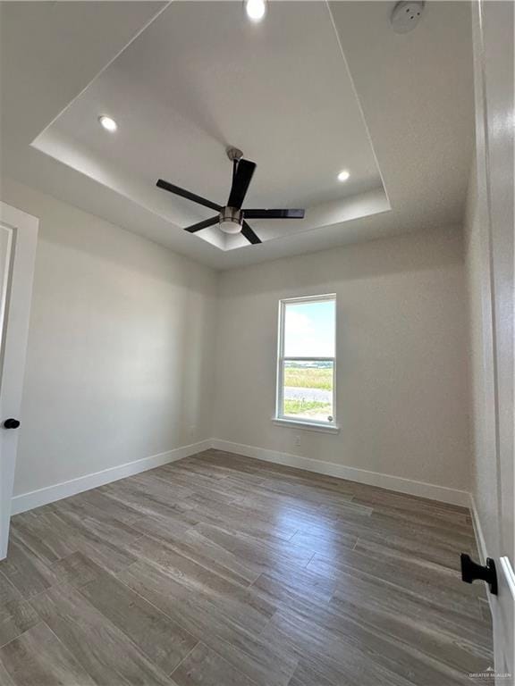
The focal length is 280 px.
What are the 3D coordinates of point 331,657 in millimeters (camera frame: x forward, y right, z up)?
(1308, 344, -1470)

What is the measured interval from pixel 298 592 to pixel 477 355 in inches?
84.8

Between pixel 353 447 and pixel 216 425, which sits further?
pixel 216 425

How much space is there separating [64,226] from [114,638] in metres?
3.24

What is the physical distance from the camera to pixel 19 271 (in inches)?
77.7

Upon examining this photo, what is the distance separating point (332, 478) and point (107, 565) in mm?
2448

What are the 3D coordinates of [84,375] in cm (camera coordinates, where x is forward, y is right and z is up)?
(295, -182, -34)

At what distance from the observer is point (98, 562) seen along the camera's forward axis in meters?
1.87

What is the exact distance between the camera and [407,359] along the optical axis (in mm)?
3127

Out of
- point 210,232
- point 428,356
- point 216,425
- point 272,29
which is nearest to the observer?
point 272,29

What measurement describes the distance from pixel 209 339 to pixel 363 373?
7.93 feet

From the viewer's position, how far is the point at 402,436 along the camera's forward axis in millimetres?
3082

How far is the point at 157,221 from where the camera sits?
10.4ft

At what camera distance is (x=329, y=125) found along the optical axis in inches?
84.2

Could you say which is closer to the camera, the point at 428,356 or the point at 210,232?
the point at 428,356

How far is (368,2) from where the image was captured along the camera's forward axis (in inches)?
47.8

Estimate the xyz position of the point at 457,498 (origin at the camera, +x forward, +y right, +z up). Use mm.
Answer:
(2789, 1988, -1552)

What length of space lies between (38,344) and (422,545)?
12.0 feet

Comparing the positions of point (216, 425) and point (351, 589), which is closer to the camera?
point (351, 589)

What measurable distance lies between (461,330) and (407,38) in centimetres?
246

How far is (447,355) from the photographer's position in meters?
2.92

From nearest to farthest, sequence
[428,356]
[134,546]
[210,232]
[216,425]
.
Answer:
[134,546]
[428,356]
[210,232]
[216,425]

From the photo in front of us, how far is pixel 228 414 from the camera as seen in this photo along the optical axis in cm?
443
